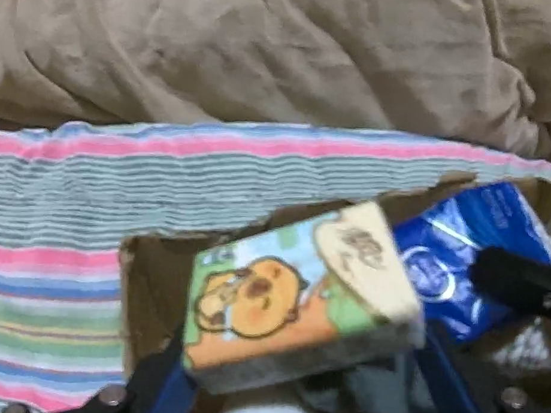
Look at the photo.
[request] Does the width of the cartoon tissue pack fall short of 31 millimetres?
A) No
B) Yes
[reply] A
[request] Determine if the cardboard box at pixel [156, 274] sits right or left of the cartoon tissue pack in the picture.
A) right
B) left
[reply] B
